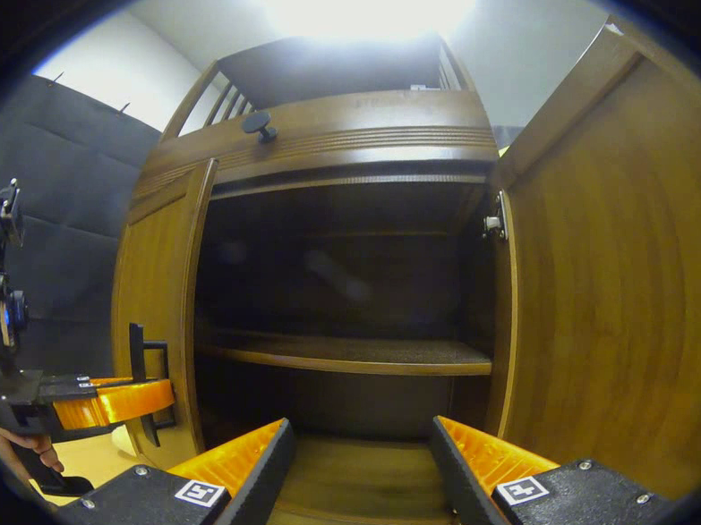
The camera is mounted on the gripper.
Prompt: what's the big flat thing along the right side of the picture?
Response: an open wooden door

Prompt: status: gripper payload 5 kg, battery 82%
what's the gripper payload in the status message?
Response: 5 kg

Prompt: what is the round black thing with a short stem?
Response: it's a knob on the front of the wooden furniture.

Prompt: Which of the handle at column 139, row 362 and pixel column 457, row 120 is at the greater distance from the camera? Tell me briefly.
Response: The farther one is pixel column 457, row 120.

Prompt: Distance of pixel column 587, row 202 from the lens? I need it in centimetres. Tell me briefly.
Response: That's 13.4 cm.

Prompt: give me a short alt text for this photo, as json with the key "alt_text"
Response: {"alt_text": "fisheye view of an open, empty brown wooden cabinet with orange and black grippers in front of it"}

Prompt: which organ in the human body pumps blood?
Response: the heart

